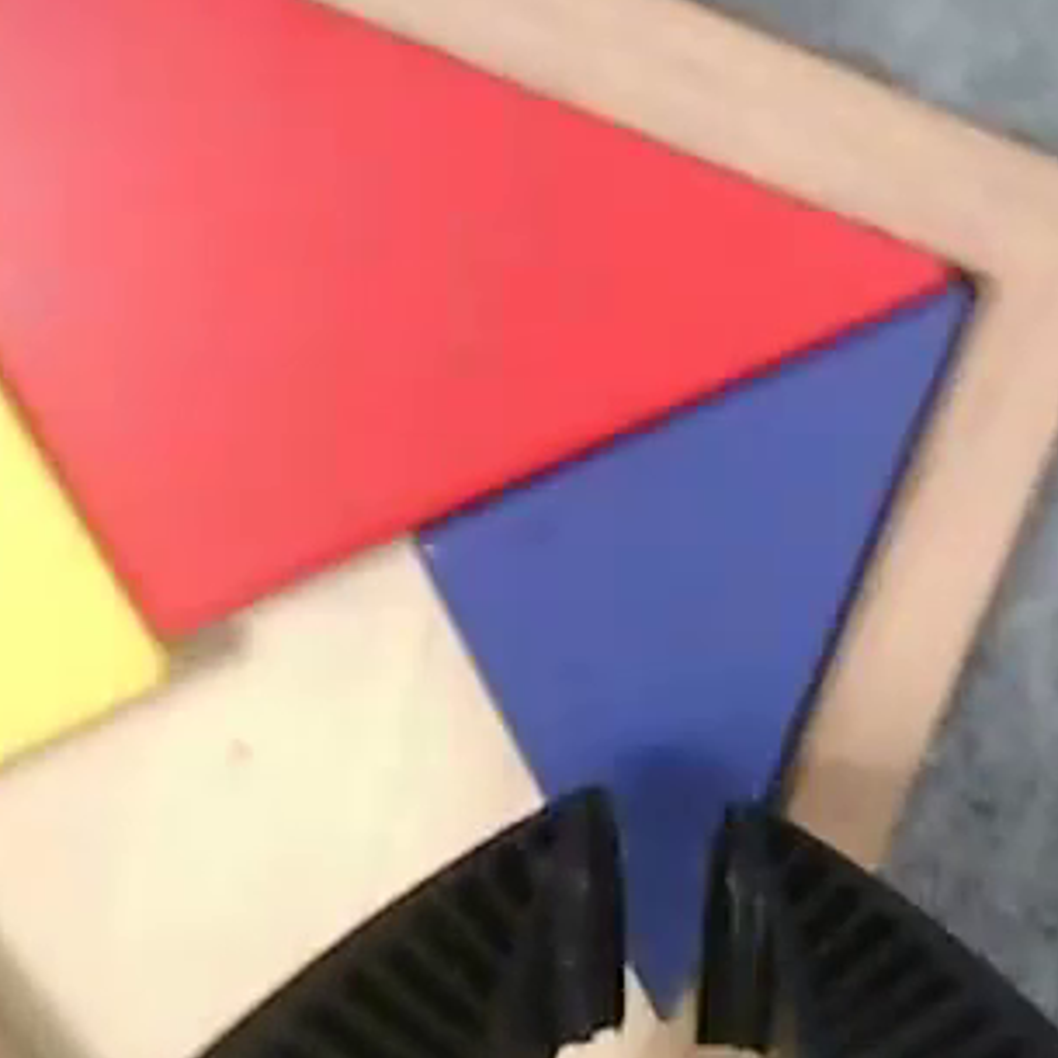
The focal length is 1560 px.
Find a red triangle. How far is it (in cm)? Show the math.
Location: (303, 286)
Edge pixels: (94, 530), (310, 4)
Span in pixels = √((310 − 94)² + (530 − 4)²) = 569 px
Real span ≈ 4.3 cm
Depth = focal length × real span ÷ span in pixels = 1560 × 4.3 ÷ 569 = 11.8 cm
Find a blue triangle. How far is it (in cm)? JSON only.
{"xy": [643, 598], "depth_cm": 13.1}
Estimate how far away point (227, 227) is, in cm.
11.7
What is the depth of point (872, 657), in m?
0.136
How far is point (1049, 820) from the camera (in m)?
0.150
